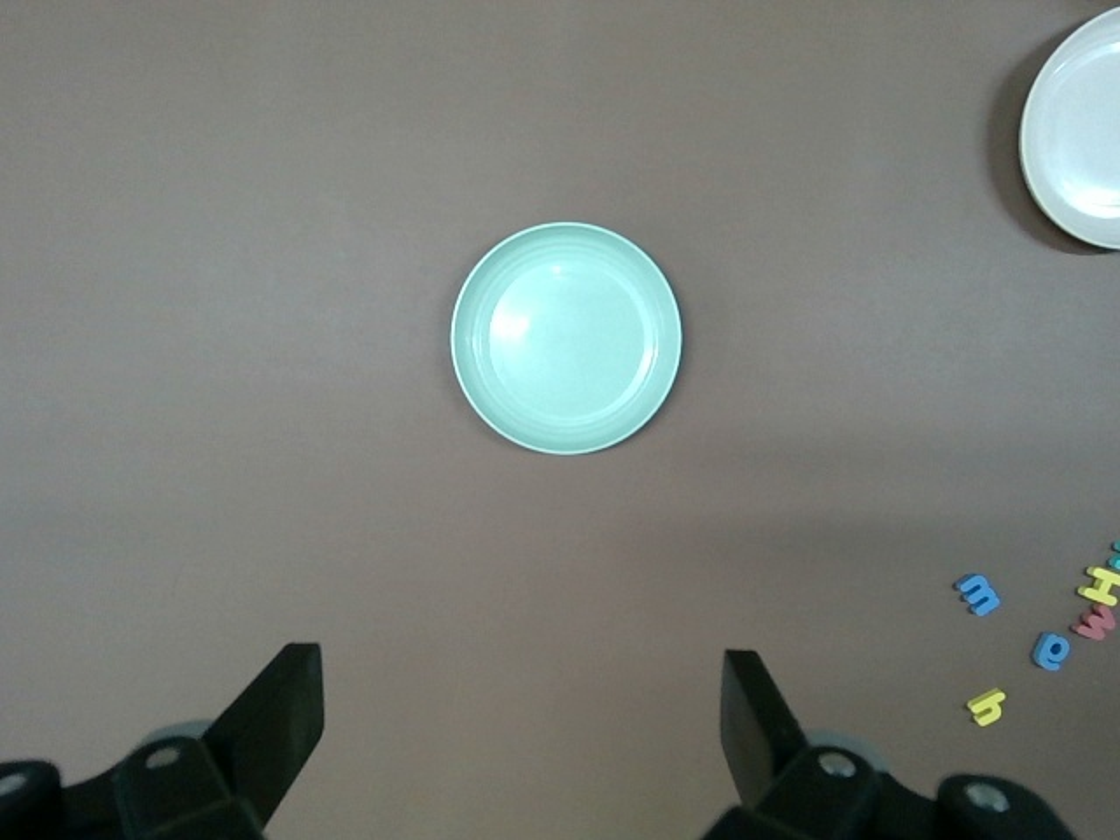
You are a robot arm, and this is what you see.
For a two-finger grasp, how wide is the green plate (m)? Just the number.
Answer:
0.199
